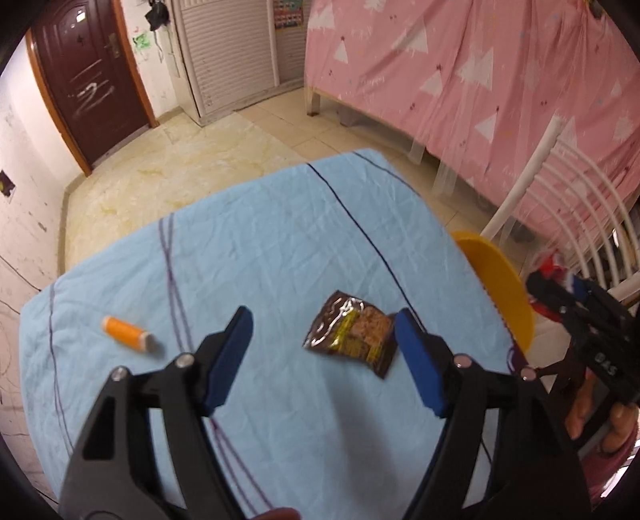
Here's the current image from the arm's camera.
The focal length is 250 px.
* **farther-by the spot at pixel x=370, y=136 vs the spot at pixel x=430, y=234:** 1307 mm
* **depth margin the spot at pixel x=521, y=249 over the light blue cloth @ x=280, y=248:** 904 mm
* **the spot at pixel x=333, y=245/the spot at pixel x=256, y=405 farther from lens:** the spot at pixel x=333, y=245
* **the light blue cloth @ x=280, y=248 / the spot at pixel x=256, y=405 distance:** 122 mm
* **sensor-to-spot at pixel x=147, y=239 distance:** 200 mm
* **the spot at pixel x=383, y=214 depth:** 219 mm
* **the spot at pixel x=521, y=249 → the spot at pixel x=370, y=136 length:** 1212 mm
